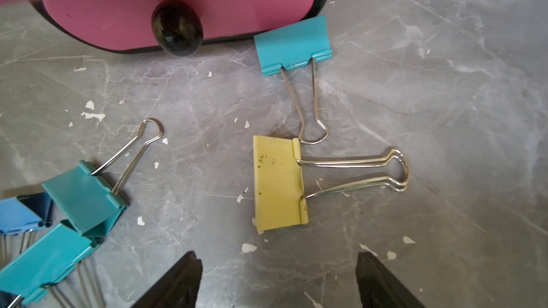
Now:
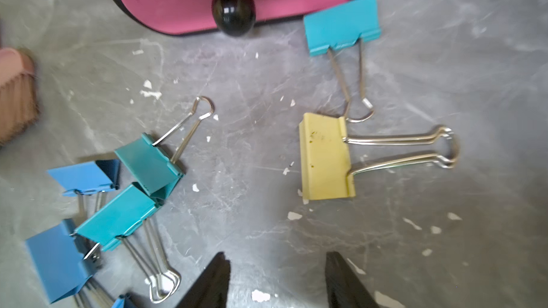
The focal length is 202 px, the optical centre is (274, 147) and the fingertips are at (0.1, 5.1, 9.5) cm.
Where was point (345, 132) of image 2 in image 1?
[299, 155]
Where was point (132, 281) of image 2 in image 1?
out of view
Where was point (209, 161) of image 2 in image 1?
[157, 190]
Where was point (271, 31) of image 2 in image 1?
[225, 49]
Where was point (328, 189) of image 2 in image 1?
[281, 217]
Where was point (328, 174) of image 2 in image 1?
[280, 200]
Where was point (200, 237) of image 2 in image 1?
[145, 278]
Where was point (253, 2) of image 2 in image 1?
[199, 20]
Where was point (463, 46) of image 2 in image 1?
[411, 67]
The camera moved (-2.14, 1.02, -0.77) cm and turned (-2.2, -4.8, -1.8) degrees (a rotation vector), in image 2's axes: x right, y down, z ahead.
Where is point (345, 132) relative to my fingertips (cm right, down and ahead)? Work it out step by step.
Match in image 1: (299, 155)
Lens distortion: small
Without the rotation = (299, 155) rotated by (2.2, 4.8, 1.8) degrees = (316, 148)
Disparity in x = 316 - 345 = -29 px
Pixels from centre = 316 - 274 = 42 px
Depth = (focal length × move right - pixels from centre × move ahead) / disparity = (202 × (-2.14) - 42 × (-0.77)) / (-29) = (-432.28 - (-32.34)) / (-29) = -399.94 / (-29) = 13.8 cm
Right of the camera = (x - centre x) × depth / focal length = (345 - 274) × 13.8 / 202 = 4.9 cm
Down from the camera = (y - centre y) × depth / focal length = (132 - 147) × 13.8 / 202 = -1.0 cm
From the fingertips = (right, down, depth) - fingertips = (4.9, -1.0, 13.8) - (0.1, 5.1, 9.5) = (4.8, -6.1, 4.3) cm
Between the fingers? no
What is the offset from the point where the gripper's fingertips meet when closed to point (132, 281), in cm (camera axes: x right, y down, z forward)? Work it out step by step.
Match in image 1: out of view, so can't triangulate
Depth by eye ≈ 15.7 cm
Right of the camera ≈ -11.1 cm
Down from the camera ≈ 9.8 cm
From the fingertips = (right, down, depth) - fingertips = (-11.1, 9.8, 15.7) - (0.1, 5.1, 9.5) = (-11.2, 4.7, 6.2) cm
Between the fingers? no
